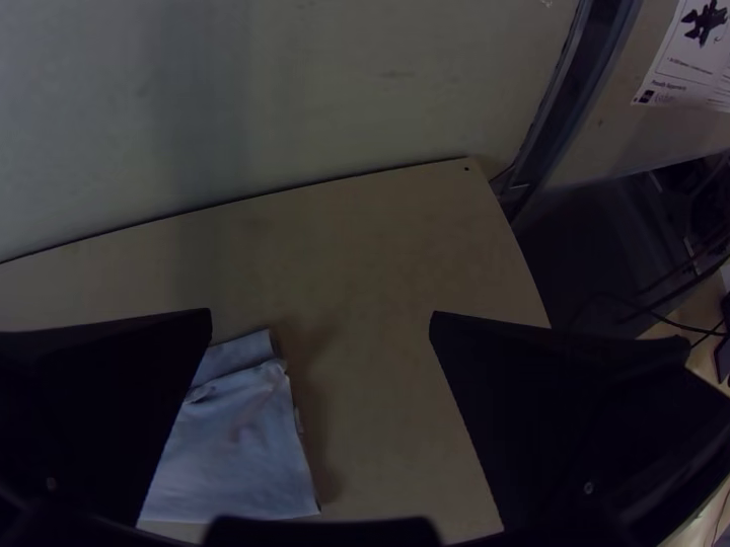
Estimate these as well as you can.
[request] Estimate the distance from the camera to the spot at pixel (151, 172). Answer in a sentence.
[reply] That's 35.1 cm.
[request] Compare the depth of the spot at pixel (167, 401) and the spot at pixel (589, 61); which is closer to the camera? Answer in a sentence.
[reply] It's the spot at pixel (167, 401).
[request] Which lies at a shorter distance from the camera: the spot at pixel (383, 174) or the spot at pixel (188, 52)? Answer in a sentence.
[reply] The spot at pixel (188, 52) is closer to the camera.
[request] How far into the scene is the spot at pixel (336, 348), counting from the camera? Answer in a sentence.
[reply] It's 35.8 cm away.
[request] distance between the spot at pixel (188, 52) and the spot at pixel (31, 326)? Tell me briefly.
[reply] About 44.5 cm.
